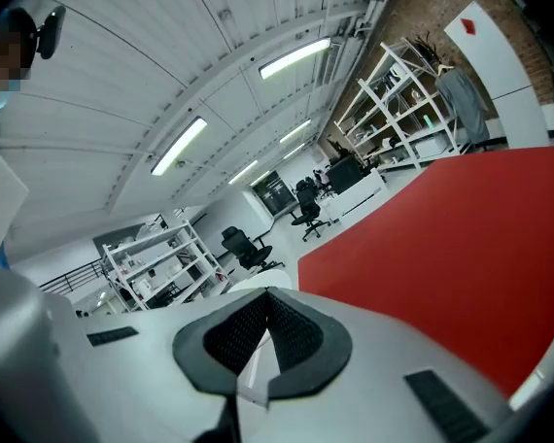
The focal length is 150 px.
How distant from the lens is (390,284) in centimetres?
18.6

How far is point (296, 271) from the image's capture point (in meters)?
1.721

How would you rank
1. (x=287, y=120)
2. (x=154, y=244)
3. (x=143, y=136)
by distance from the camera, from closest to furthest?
(x=143, y=136), (x=154, y=244), (x=287, y=120)

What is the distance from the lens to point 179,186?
9.235ft

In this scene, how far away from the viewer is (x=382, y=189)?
631mm

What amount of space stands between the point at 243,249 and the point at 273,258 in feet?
2.137

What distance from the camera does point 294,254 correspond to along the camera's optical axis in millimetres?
2232

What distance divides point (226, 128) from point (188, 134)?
1.060 m

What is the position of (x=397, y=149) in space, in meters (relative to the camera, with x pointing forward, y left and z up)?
(2.041, -2.132, 1.268)

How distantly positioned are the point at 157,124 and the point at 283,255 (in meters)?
2.481

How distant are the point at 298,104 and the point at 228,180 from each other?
2801 millimetres

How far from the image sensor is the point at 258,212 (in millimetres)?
4055

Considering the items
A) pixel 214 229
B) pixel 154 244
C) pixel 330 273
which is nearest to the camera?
pixel 330 273

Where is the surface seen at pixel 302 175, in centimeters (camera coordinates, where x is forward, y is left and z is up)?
(410.1, -74.7, 132.8)

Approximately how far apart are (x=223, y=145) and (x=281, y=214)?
2404 mm

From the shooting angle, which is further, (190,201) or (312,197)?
(190,201)

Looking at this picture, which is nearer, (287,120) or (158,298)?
(158,298)

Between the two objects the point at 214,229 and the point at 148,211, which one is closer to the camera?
the point at 148,211

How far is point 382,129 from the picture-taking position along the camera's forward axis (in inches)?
74.58

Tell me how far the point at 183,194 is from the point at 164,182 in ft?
2.119

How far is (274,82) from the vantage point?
5.685ft

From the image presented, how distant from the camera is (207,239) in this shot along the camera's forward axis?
4.181 metres

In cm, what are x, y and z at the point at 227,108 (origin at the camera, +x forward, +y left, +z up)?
(175.0, 70.0, 164.0)
